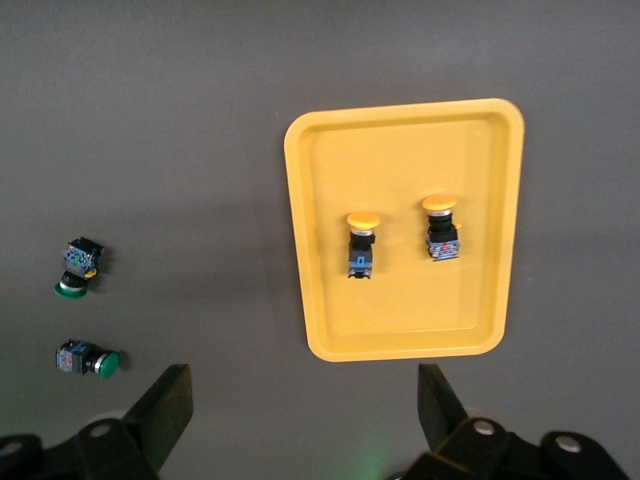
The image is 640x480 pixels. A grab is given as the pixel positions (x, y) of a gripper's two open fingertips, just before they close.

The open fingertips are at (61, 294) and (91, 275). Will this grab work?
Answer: No

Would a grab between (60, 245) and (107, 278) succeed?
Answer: Yes

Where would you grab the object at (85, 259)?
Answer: [[62, 259], [105, 282]]

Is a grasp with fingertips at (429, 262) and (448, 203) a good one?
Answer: No

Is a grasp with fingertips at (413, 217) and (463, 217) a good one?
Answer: Yes

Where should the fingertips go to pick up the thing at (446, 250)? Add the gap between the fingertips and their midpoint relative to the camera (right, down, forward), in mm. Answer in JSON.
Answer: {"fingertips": [[417, 228], [460, 222]], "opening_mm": 54, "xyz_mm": [147, -20, 489]}

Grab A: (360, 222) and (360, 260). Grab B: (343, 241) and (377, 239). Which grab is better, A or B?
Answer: B

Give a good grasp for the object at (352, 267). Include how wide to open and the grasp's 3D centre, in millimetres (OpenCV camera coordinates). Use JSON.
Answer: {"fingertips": [[340, 241], [380, 242]], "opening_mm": 52, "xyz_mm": [49, 1, 500]}

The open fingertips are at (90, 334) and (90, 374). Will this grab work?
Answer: Yes

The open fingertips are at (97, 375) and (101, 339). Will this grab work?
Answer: Yes

